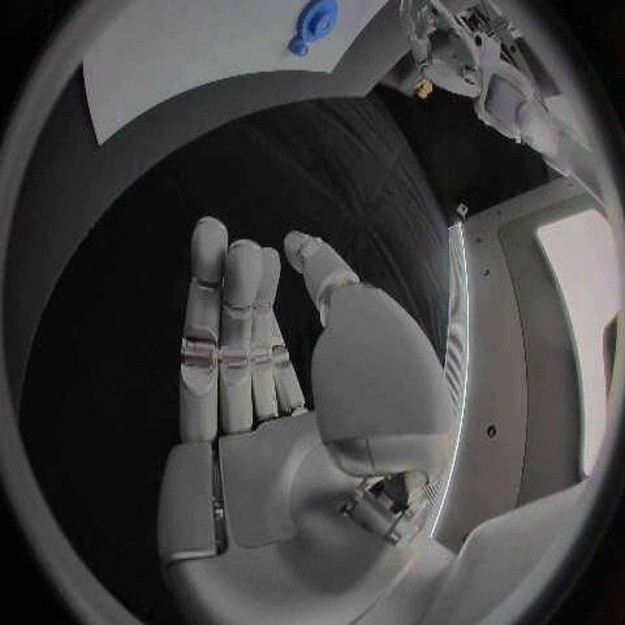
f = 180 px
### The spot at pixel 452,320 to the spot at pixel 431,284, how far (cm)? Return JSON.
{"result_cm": 68.9}

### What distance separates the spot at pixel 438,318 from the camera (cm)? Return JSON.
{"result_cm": 146.6}

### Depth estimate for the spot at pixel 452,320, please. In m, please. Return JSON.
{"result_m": 1.700}

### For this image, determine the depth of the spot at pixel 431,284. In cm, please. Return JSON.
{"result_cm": 144.3}

